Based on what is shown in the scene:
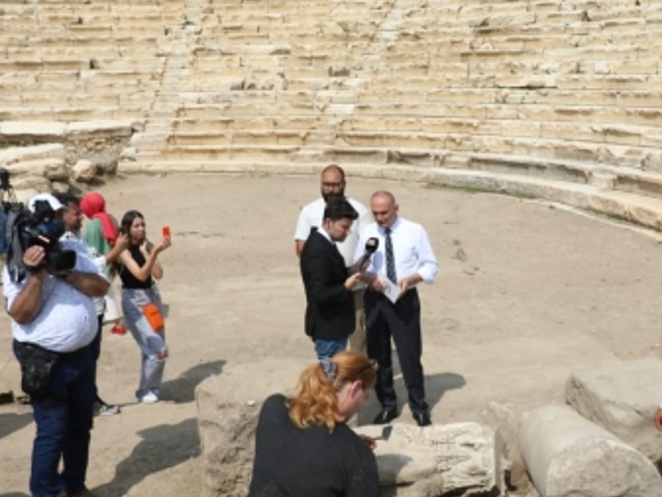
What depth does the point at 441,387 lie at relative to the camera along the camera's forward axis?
642 centimetres

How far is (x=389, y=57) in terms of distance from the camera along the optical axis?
18821mm

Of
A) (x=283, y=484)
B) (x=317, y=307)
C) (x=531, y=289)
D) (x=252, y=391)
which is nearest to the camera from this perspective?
(x=283, y=484)

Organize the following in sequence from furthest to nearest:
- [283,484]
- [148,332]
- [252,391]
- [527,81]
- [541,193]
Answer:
[527,81], [541,193], [148,332], [252,391], [283,484]

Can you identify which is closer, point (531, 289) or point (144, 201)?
point (531, 289)

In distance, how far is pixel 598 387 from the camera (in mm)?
5295

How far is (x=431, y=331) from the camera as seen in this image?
7.74 metres

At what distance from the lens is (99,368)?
7.22m

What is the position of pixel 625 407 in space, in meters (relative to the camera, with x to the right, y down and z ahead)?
(1.78, 0.96, 5.02)

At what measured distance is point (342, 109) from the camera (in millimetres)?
17908

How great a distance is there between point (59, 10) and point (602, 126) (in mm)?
13293

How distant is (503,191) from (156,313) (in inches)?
332

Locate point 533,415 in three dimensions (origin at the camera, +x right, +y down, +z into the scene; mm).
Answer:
(1199, 990, 4977)

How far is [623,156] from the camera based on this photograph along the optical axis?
13.1 meters

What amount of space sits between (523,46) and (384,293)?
12.9 m

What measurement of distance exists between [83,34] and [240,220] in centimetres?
984

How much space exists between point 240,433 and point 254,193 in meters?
10.4

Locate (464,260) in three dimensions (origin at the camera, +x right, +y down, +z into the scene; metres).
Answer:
(1.57, 0.14, 9.97)

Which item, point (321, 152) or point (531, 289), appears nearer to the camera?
point (531, 289)

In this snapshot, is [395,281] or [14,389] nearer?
[395,281]

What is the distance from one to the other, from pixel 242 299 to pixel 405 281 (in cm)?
373

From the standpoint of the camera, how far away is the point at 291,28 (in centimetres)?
2017

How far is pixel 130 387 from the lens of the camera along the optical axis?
271 inches
